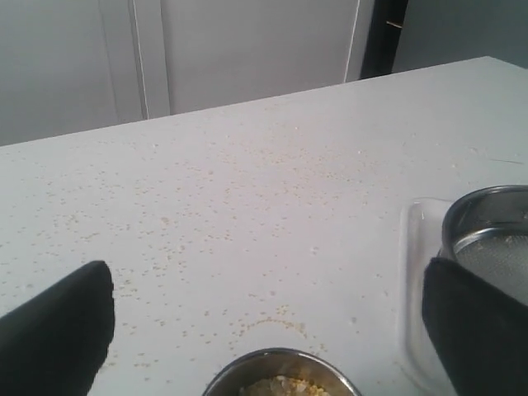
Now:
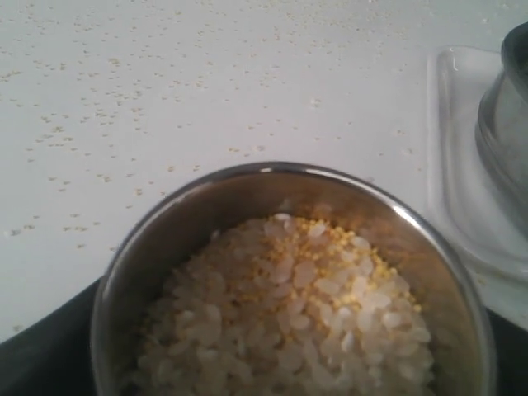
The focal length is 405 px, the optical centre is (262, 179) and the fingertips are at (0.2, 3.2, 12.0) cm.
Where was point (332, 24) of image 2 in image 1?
[328, 176]
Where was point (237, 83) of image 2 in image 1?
[254, 235]
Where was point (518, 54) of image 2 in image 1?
[451, 230]
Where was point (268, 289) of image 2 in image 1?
out of view
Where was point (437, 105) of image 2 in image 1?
[406, 254]
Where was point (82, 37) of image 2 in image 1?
[141, 199]
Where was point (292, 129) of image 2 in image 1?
[296, 275]
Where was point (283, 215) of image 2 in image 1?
[281, 377]
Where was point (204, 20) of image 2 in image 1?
[230, 178]
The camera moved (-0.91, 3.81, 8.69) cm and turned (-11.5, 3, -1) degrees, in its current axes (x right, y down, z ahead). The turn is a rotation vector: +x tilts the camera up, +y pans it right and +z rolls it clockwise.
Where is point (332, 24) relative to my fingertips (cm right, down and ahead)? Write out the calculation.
In image 1: (328, 176)
Lens distortion: small
Without the rotation = (328, 176) rotated by (11.5, -3, 1) degrees = (308, 95)
Disparity in y = 95 - 24 = 71 px
Pixels from centre = 95 - 179 = -84 px
Depth = (focal length * move down - pixels from centre * move ahead) / disparity = (405 * 3.81 - (-84) * 8.69) / 71 = (1543.05 - (-729.96)) / 71 = 2273.01 / 71 = 32.0 cm
Right of the camera = (x - centre x) * depth / focal length = (332 - 262) * 32.0 / 405 = 5.5 cm
Down from the camera = (y - centre y) * depth / focal length = (24 - 179) * 32.0 / 405 = -12.2 cm
Offset = (right, down, depth) - fingertips = (5.5, -12.2, 32.0) - (0.2, 3.2, 12.0) = (5.3, -15.4, 20.0) cm
If I closed now, would that point be between the fingertips? no
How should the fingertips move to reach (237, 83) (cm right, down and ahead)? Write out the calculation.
In image 1: (254, 235)
Lens distortion: small
Without the rotation = (254, 235) rotated by (11.5, -3, 1) degrees = (233, 153)
Disparity in y = 153 - 83 = 70 px
Pixels from centre = 153 - 179 = -26 px
Depth = (focal length * move down - pixels from centre * move ahead) / disparity = (405 * 3.81 - (-26) * 8.69) / 70 = (1543.05 - (-225.94)) / 70 = 1768.99 / 70 = 25.3 cm
Right of the camera = (x - centre x) * depth / focal length = (237 - 262) * 25.3 / 405 = -1.6 cm
Down from the camera = (y - centre y) * depth / focal length = (83 - 179) * 25.3 / 405 = -6.0 cm
Offset = (right, down, depth) - fingertips = (-1.6, -6.0, 25.3) - (0.2, 3.2, 12.0) = (-1.8, -9.2, 13.3) cm
If I closed now, would that point be between the fingertips? no
